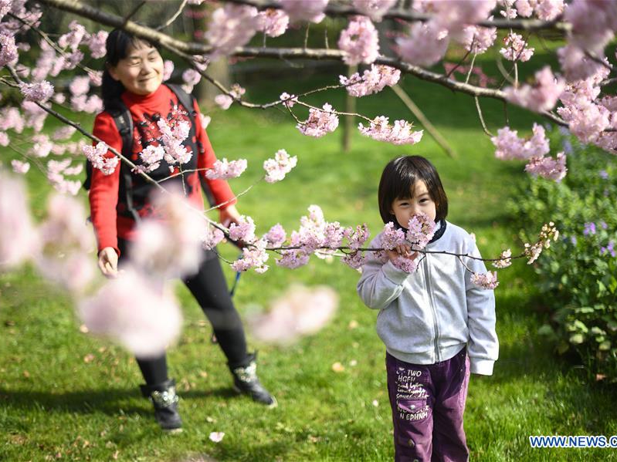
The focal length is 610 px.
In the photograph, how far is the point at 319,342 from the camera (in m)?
4.27

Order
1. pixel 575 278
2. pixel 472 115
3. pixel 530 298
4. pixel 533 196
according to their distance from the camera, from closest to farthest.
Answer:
pixel 575 278 → pixel 530 298 → pixel 533 196 → pixel 472 115

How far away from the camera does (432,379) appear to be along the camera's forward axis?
2.33 meters

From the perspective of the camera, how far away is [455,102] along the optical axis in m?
14.0

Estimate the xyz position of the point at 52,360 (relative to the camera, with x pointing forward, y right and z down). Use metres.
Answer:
(4.06, -1.72, 0.87)

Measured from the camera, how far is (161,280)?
1381mm

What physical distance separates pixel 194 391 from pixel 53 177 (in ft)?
5.31

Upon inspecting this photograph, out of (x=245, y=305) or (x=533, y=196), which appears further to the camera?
(x=533, y=196)

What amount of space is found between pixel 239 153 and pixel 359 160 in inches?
85.1

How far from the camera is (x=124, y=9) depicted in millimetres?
12027

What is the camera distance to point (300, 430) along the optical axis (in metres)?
3.21

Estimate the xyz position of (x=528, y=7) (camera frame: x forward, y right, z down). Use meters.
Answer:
(2.21, 0.80, -0.81)

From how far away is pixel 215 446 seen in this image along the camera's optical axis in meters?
3.10

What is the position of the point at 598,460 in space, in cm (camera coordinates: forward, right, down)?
(266, 127, 101)

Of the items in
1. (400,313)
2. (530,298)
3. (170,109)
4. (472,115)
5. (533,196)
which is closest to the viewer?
(400,313)

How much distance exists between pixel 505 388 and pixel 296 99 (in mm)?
2031

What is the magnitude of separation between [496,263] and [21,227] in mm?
1710

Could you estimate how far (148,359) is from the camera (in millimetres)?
3156

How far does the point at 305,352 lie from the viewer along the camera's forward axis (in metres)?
4.14

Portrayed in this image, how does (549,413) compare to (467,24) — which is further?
(549,413)

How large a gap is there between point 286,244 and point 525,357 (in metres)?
1.90

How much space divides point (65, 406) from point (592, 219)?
377 cm

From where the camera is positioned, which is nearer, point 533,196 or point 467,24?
point 467,24
